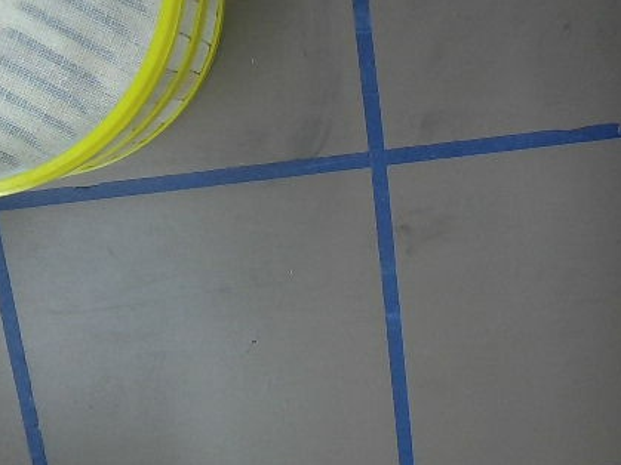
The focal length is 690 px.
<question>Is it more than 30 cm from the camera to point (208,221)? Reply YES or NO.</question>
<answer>YES</answer>
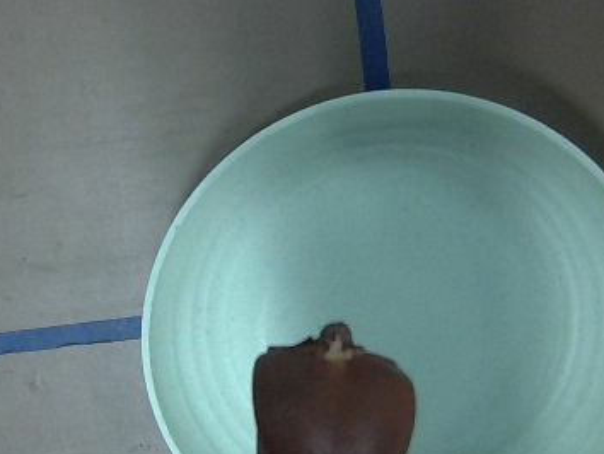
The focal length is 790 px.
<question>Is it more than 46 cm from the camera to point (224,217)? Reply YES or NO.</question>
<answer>NO</answer>
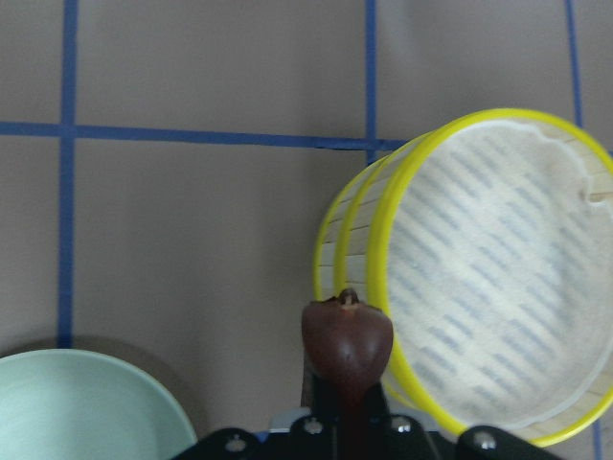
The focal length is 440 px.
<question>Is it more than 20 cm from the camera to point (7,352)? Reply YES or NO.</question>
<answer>YES</answer>
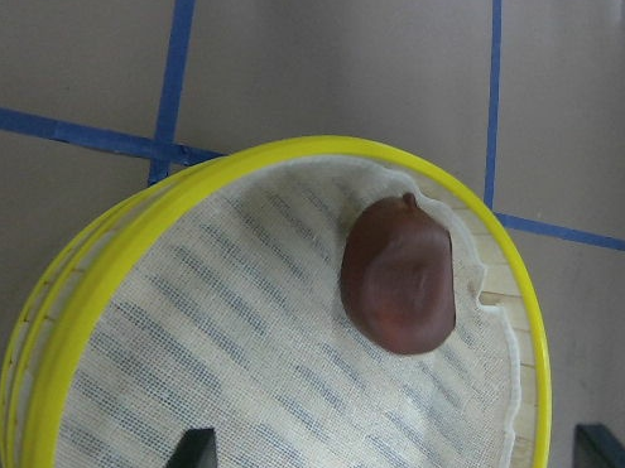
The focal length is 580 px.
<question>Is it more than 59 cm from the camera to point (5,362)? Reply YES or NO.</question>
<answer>NO</answer>
